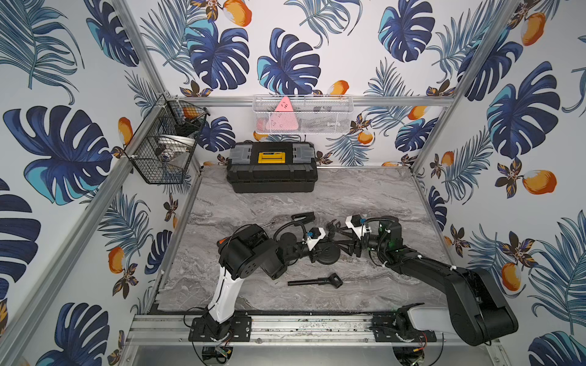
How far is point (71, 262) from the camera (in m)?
0.520
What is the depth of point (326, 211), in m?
1.063
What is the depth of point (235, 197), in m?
1.115
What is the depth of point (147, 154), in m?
0.789
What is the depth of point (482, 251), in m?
0.812
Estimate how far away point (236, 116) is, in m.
1.021
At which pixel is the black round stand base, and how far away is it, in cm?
(327, 254), 91.8 cm
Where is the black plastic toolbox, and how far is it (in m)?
(253, 167), 0.993 m
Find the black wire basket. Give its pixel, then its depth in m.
(160, 152), 0.853 m
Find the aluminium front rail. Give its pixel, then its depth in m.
(142, 330), 0.773 m
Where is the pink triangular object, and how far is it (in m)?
(283, 116), 0.938 m
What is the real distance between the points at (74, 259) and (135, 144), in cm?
39.3
